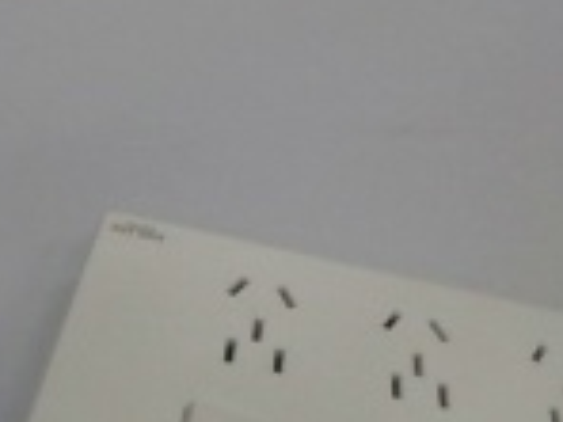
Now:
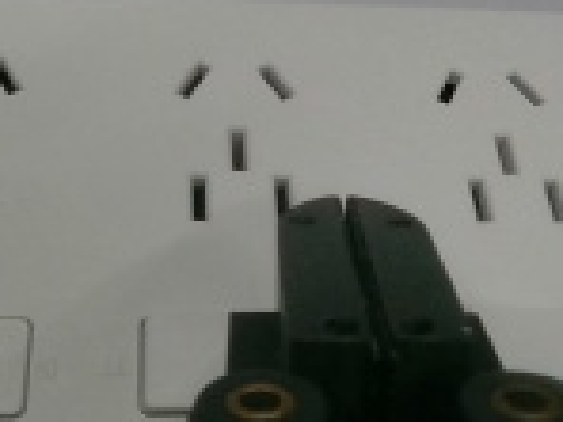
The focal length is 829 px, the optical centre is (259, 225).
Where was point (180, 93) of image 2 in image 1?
[385, 326]
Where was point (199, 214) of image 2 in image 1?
[396, 395]
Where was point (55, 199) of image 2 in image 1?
[317, 370]
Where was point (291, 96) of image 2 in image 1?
[447, 341]
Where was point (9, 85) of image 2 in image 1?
[289, 303]
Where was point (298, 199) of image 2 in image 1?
[451, 398]
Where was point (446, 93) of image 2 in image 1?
[537, 356]
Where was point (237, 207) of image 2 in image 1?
[418, 395]
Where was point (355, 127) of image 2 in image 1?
[483, 365]
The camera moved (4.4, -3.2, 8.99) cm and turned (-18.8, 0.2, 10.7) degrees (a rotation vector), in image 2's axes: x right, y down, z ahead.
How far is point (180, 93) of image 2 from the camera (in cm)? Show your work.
Match in image 1: (385, 326)
Lens distortion: small
Without the rotation = (385, 326) rotated by (18.8, -0.2, -10.7) degrees = (375, 27)
Shift in x = 375 - 180 = 195 px
Pixels from centre = 375 - 259 = 116 px
Depth = (focal length * move right - pixels from centre * move ahead) / shift = (829 * 4.4 - 116 * 8.99) / 195 = (3647.6 - 1042.84) / 195 = 2604.76 / 195 = 13.4 cm
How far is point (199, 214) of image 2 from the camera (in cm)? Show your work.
Match in image 1: (396, 395)
Lens distortion: small
Without the rotation = (396, 395) rotated by (18.8, -0.2, -10.7) degrees = (396, 94)
Shift in x = 396 - 199 = 197 px
Pixels from centre = 396 - 259 = 137 px
Depth = (focal length * move right - pixels from centre * move ahead) / shift = (829 * 4.4 - 137 * 8.99) / 197 = (3647.6 - 1231.63) / 197 = 2415.97 / 197 = 12.3 cm
